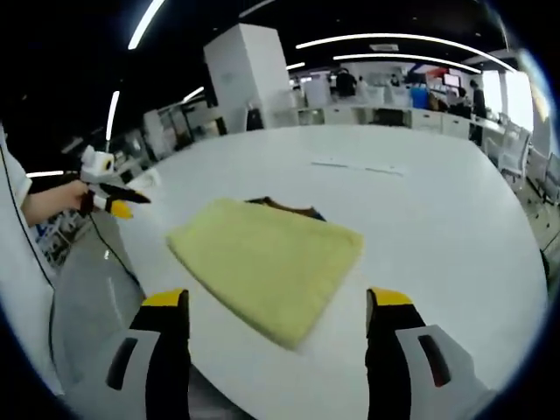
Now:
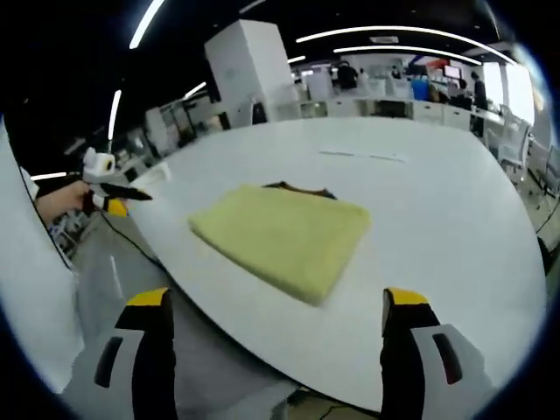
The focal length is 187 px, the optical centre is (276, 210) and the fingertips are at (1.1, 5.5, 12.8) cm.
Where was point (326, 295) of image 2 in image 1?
[305, 337]
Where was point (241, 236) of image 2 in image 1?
[215, 260]
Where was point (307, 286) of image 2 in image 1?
[283, 327]
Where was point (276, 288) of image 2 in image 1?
[248, 325]
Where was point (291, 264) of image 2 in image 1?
[267, 299]
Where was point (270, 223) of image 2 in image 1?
[248, 246]
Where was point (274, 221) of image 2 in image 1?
[252, 244]
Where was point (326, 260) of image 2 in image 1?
[307, 296]
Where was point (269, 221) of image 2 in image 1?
[247, 244]
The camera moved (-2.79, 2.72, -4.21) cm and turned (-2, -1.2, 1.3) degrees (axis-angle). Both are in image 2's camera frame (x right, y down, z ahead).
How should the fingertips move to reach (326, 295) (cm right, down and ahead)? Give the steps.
In image 1: (305, 337)
Lens distortion: too large to triangulate
Depth ≈ 22.2 cm
Right of the camera ≈ 6.6 cm
Down from the camera ≈ 11.2 cm
From the fingertips = (right, down, depth) − fingertips = (6.6, 11.2, 22.2) − (1.1, 5.5, 12.8) = (5.5, 5.7, 9.4) cm
Between the fingers? no
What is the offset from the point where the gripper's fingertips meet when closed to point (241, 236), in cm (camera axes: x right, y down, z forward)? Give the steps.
In image 1: (215, 260)
Lens distortion: too large to triangulate
Depth ≈ 35.1 cm
Right of the camera ≈ -6.8 cm
Down from the camera ≈ 5.0 cm
From the fingertips = (right, down, depth) − fingertips = (-6.8, 5.0, 35.1) − (1.1, 5.5, 12.8) = (-7.9, -0.5, 22.3) cm
Between the fingers? no
